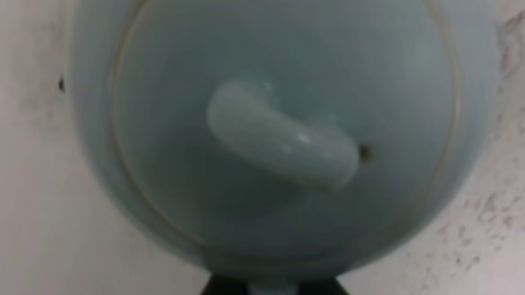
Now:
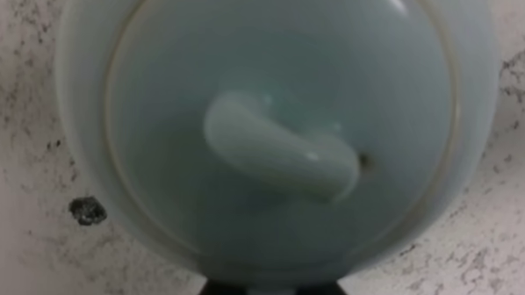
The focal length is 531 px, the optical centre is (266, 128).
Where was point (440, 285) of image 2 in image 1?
[461, 228]
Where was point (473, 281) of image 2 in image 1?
[488, 221]
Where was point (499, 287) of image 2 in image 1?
[511, 224]
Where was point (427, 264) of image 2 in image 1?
[448, 212]
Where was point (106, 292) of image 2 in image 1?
[199, 268]
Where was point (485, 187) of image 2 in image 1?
[484, 143]
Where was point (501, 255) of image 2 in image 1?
[507, 196]
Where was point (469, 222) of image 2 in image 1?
[475, 173]
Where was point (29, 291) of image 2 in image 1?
[141, 275]
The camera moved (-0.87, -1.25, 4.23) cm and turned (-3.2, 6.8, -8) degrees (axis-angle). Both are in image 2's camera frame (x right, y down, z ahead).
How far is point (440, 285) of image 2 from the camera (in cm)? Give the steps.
In image 1: (461, 228)
Lens distortion: small
With the camera's turn undone = (461, 228) rotated by (3.2, -6.8, 8) degrees = (378, 215)
Disparity in y = 215 − 285 = -70 px
Pixels from centre = 215 − 128 = 87 px
Depth = (focal length × move down − pixels from centre × move ahead) / disparity = (531 × (-1.25) − 87 × 4.23) / (-70) = (-663.75 − 368.01) / (-70) = -1031.76 / (-70) = 14.7 cm
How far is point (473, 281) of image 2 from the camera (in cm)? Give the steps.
In image 1: (488, 221)
Lens distortion: small
With the camera's turn undone = (488, 221) rotated by (3.2, -6.8, 8) degrees = (404, 212)
Disparity in x = 404 − 473 = -69 px
Pixels from centre = 404 − 266 = 138 px
Depth = (focal length × move right − pixels from centre × move ahead) / disparity = (531 × (-0.87) − 138 × 4.23) / (-69) = (-461.97 − 583.74) / (-69) = -1045.71 / (-69) = 15.2 cm
